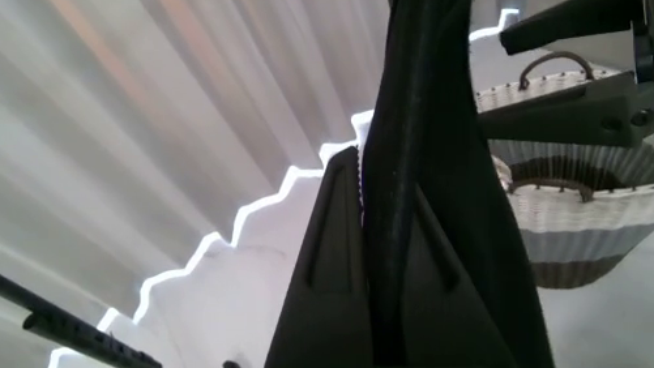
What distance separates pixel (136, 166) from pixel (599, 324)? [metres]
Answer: 1.27m
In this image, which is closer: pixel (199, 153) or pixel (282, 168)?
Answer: Pixel (199, 153)
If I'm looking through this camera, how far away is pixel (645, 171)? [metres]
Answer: 0.95m
